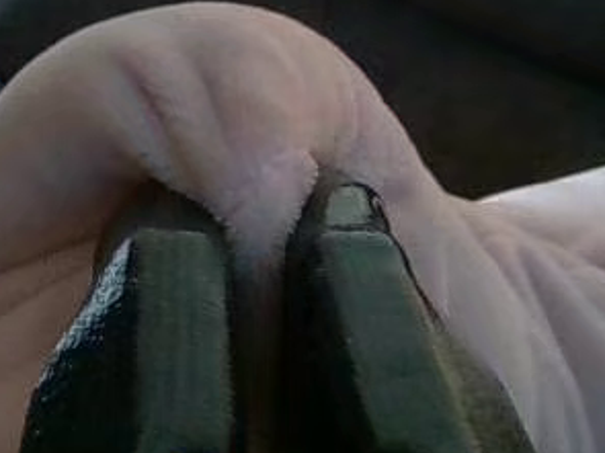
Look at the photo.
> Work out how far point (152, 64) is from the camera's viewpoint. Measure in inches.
Somewhere near 4 inches.
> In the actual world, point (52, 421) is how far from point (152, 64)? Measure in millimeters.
Roughly 44 millimeters.
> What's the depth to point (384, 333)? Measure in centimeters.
Estimated at 7 centimeters.
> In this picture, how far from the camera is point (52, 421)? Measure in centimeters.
6 centimeters.
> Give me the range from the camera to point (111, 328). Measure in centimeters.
Looks like 7 centimeters.
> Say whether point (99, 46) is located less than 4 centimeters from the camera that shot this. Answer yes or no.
no
